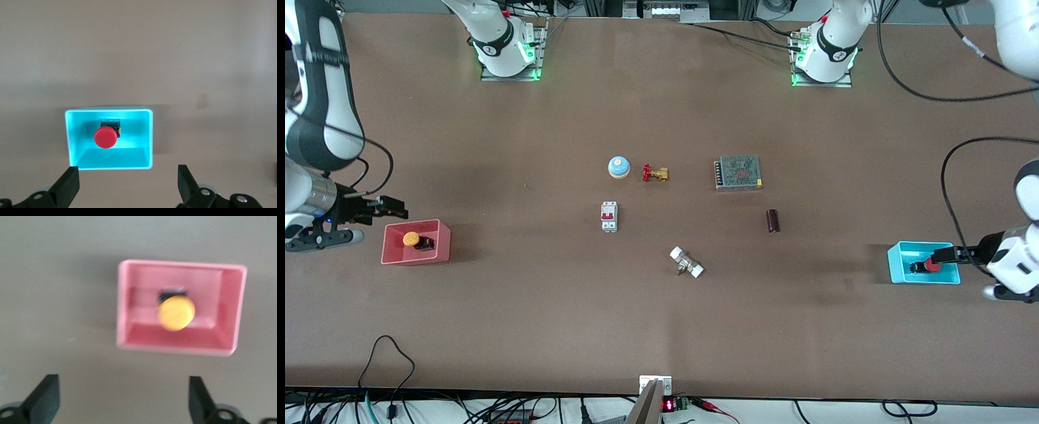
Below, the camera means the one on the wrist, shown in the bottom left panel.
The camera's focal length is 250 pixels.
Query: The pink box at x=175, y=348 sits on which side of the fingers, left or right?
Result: right
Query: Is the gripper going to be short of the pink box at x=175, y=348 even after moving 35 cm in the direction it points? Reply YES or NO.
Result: NO
